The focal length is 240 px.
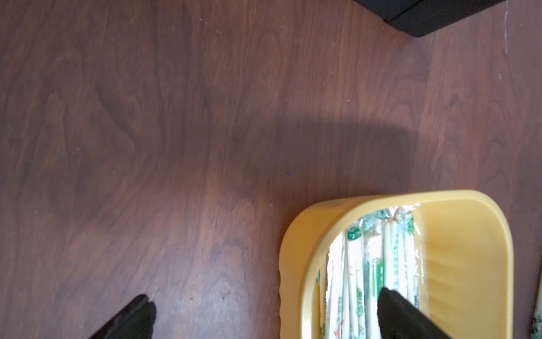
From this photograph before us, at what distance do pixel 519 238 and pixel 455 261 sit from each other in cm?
14.6

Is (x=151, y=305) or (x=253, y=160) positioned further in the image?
(x=253, y=160)

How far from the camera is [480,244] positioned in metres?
0.182

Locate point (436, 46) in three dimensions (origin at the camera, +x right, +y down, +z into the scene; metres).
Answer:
(0.156, -0.108, 0.221)

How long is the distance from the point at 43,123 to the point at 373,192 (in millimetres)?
235

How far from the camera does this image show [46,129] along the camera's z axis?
0.436 feet

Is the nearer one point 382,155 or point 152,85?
point 152,85

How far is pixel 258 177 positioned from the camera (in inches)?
6.84

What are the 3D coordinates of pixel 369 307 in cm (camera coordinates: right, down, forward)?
(8.0, 10.4, 19.5)

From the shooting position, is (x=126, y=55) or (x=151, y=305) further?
(x=126, y=55)

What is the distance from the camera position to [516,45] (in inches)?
10.08

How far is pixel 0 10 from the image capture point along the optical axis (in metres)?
0.124

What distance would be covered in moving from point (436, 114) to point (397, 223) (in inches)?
4.38

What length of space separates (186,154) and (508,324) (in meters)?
0.258

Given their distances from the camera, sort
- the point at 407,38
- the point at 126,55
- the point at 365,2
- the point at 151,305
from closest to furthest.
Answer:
the point at 151,305
the point at 126,55
the point at 365,2
the point at 407,38

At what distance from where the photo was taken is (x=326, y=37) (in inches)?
7.26

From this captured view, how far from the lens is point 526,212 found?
0.901 ft

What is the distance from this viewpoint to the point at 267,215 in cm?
17.7

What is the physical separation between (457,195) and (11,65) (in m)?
0.266

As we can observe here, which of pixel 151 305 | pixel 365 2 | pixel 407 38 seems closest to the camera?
pixel 151 305

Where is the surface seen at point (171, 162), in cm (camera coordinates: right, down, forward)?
(-6.5, -0.4, 15.5)

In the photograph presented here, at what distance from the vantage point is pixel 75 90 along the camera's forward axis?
13.6 centimetres

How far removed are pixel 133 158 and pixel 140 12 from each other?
85 millimetres
